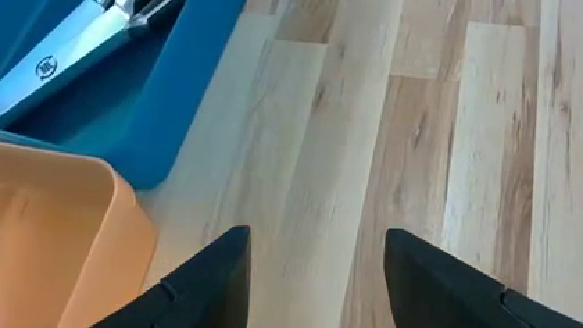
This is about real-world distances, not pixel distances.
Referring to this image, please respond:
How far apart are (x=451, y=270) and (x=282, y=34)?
0.270 metres

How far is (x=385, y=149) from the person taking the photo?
0.273m

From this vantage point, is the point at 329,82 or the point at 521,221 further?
the point at 329,82

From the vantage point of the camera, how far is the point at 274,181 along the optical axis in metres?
0.273

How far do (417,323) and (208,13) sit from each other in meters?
0.247

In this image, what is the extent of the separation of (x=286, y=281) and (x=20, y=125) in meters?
0.227

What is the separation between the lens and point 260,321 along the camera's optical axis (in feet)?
0.779

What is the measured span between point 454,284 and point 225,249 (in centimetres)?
4.4

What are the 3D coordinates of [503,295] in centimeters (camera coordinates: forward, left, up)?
(7.1, -3.4, -2.1)

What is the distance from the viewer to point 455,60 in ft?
0.962

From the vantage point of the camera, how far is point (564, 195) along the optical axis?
0.245m

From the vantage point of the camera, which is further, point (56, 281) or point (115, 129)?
point (115, 129)

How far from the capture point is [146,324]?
6.1cm

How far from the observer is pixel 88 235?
274 mm

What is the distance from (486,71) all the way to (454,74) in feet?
0.064

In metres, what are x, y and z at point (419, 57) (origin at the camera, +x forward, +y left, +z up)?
(0.298, -0.084, 0.069)

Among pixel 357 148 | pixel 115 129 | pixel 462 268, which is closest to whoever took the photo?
pixel 462 268

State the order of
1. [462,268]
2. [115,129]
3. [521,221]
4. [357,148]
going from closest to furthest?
1. [462,268]
2. [521,221]
3. [357,148]
4. [115,129]

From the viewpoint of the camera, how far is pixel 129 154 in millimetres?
242

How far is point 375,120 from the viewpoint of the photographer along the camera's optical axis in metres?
0.282

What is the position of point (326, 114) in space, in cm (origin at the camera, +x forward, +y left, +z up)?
(28.9, -2.2, 3.1)

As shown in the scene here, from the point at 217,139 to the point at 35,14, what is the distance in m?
0.210

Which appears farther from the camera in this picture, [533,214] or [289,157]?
[289,157]
